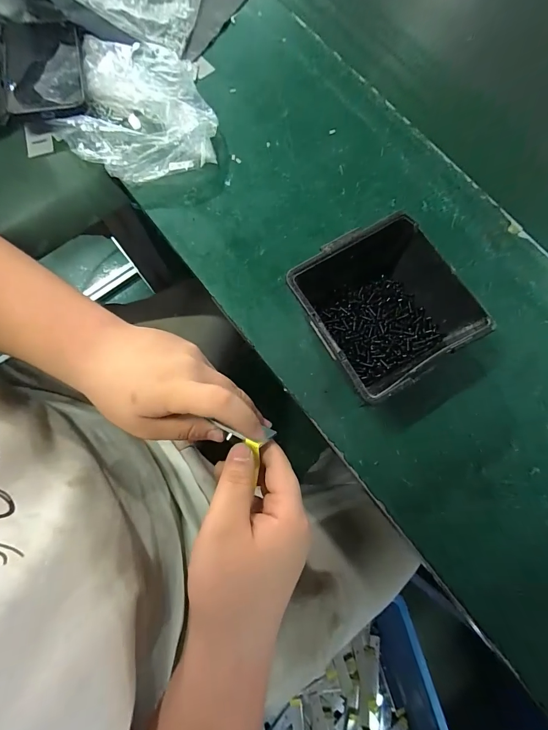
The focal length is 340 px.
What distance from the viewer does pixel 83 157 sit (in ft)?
1.098

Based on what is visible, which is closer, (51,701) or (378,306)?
(51,701)

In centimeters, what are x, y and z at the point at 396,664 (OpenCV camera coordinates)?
(29.9, 73.2, 83.7)

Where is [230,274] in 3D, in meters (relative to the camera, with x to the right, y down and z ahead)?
(-0.041, -0.087, 0.326)

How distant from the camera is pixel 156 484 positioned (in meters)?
0.332

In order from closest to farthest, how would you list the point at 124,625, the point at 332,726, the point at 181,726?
1. the point at 181,726
2. the point at 124,625
3. the point at 332,726

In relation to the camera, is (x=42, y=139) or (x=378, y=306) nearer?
(x=378, y=306)

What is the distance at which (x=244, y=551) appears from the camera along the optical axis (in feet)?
0.655

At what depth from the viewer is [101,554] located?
226 mm

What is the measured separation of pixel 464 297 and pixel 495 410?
0.340ft

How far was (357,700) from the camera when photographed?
84.1 cm

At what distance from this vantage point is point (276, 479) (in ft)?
0.768

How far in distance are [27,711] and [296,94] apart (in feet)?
1.700

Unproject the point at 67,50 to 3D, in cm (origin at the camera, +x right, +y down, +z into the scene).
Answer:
(-25.3, -38.5, 42.0)

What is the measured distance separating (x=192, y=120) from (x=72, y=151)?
0.395 ft

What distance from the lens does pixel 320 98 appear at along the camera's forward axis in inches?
14.76

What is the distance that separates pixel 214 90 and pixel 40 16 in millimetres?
222

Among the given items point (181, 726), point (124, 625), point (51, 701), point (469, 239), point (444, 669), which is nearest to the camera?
point (51, 701)

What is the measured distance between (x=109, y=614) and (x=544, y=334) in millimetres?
408

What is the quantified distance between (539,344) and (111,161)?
1.434 feet

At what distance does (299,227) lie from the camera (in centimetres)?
34.0

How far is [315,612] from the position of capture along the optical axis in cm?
35.9
